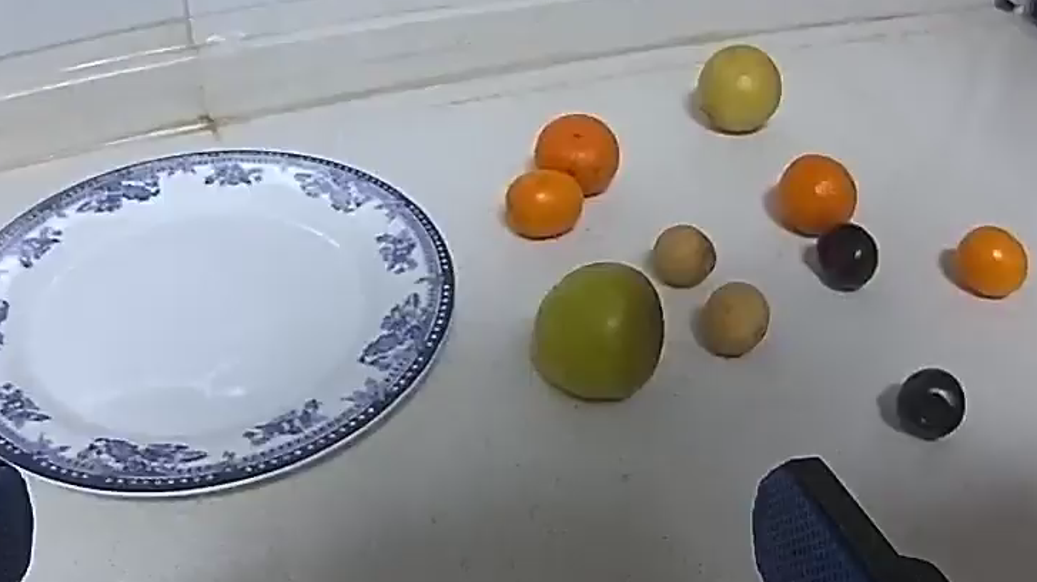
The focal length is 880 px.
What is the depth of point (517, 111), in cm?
50.5
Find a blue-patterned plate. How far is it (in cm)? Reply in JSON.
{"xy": [191, 324], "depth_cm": 35.3}
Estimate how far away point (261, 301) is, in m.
0.364
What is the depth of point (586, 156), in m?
0.411
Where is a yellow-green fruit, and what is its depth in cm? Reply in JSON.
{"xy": [596, 343], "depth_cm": 29.3}
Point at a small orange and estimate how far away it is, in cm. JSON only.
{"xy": [818, 194], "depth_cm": 37.7}
